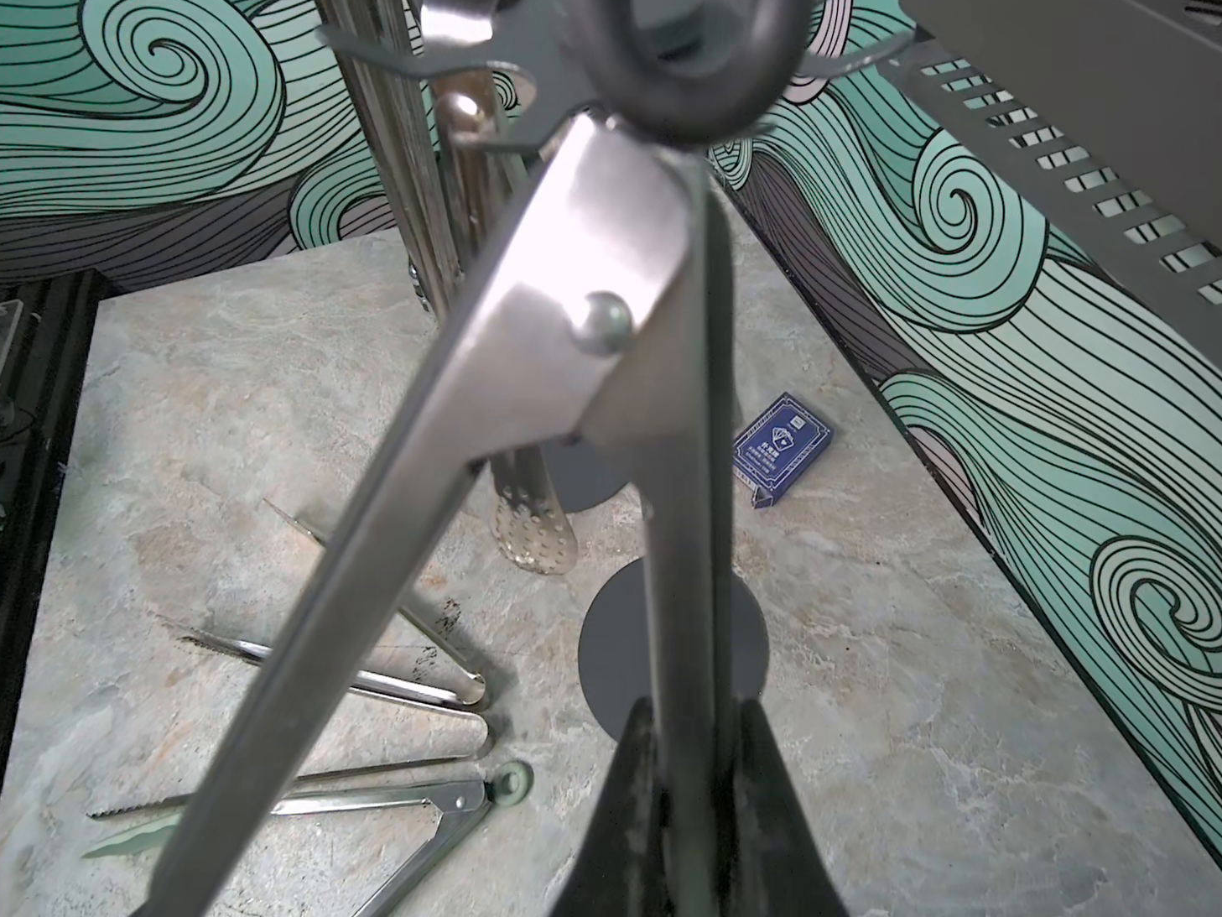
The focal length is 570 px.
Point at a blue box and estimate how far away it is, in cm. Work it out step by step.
Pixel: (785, 440)
Opposite edges: (749, 428), (800, 474)
Span in the image = sqrt((800 - 749)^2 + (474 - 428)^2) = 69 px
Actual span: about 6.1 cm
Distance = focal length * actual span / span in the image = 570 * 6.1 / 69 = 50.4 cm
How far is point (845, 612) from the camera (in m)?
0.459
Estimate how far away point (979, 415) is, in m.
0.477
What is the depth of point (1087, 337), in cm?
37.6
